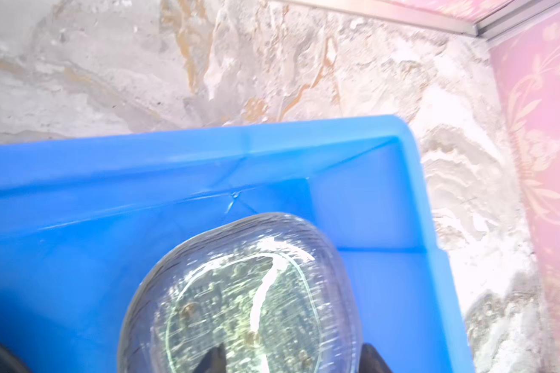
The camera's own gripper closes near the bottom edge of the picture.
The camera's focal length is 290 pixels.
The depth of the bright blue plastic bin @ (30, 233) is 145 millimeters.
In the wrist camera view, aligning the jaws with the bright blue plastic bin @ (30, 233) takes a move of 131 millimeters left and 7 millimeters up.
